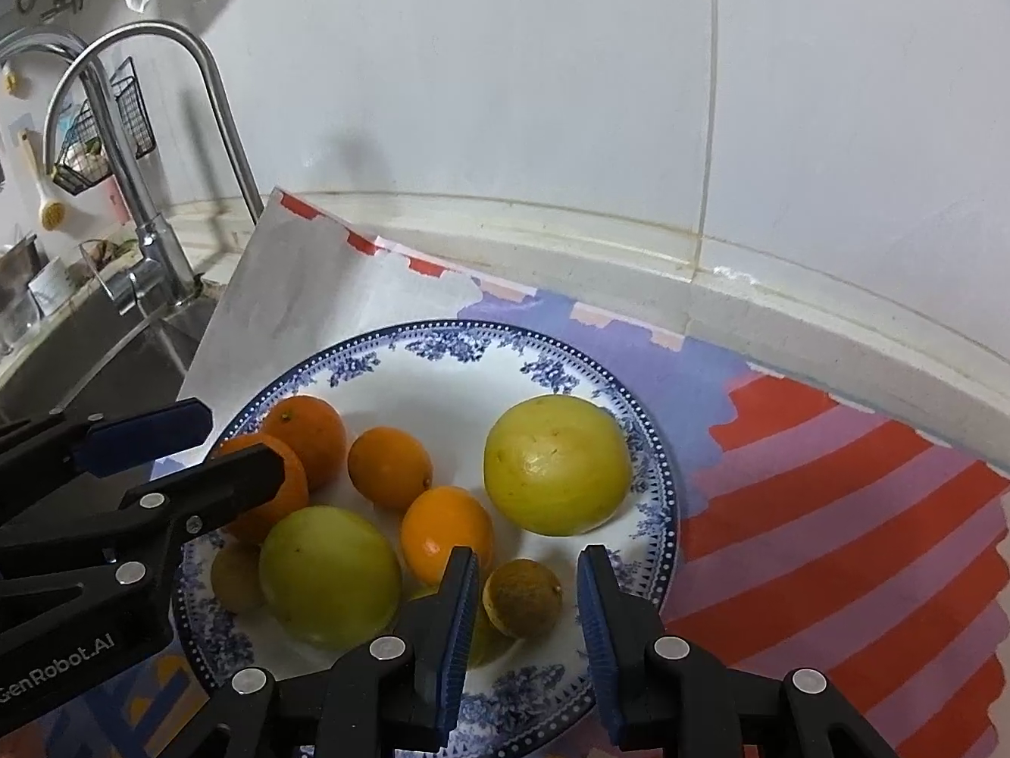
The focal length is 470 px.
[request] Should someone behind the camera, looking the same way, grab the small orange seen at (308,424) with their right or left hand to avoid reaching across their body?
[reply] left
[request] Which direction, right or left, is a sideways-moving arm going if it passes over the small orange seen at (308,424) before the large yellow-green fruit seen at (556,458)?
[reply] right
